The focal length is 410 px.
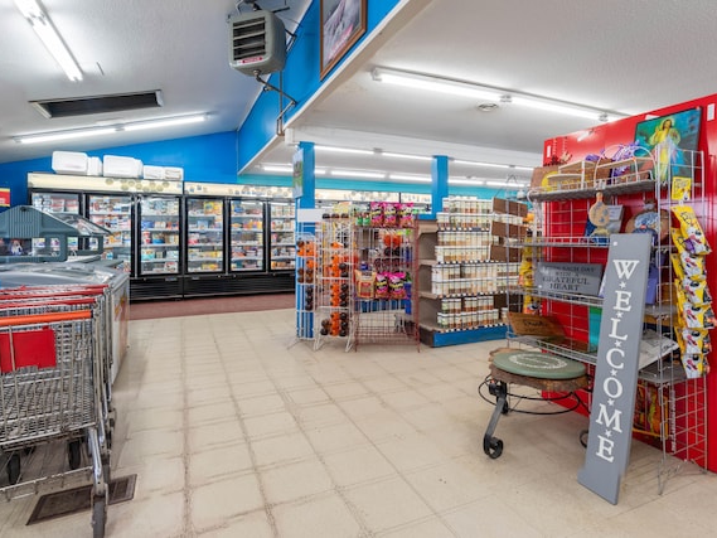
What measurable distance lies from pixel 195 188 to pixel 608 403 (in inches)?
347

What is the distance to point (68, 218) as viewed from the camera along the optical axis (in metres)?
5.50

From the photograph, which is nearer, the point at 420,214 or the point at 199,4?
the point at 199,4

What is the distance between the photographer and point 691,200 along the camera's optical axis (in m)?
2.30

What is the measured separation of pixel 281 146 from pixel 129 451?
17.1 ft

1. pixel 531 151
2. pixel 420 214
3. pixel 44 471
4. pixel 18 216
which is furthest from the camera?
pixel 531 151

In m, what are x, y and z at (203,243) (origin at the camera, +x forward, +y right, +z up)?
(9.31, -3.46, 0.57)

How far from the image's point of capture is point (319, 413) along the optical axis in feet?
10.6

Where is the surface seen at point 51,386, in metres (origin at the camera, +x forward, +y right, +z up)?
(2.04, -1.48, -0.57)

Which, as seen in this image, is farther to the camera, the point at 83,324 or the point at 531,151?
the point at 531,151

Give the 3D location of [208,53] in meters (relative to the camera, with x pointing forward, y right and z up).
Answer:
(5.41, -1.94, 2.81)

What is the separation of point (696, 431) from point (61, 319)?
3.49m

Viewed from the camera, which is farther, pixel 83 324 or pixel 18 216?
pixel 18 216

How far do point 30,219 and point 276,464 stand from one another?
11.3ft

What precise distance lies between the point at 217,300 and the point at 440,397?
6781mm

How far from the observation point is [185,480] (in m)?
2.36

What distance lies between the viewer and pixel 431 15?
3032 millimetres

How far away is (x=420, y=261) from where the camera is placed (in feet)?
18.2

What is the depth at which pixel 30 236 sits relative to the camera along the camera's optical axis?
160 inches

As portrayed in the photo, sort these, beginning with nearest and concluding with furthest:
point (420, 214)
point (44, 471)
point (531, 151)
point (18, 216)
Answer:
point (44, 471)
point (18, 216)
point (420, 214)
point (531, 151)

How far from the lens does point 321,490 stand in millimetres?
2225

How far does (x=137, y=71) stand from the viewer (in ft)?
17.7

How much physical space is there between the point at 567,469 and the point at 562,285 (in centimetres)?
113
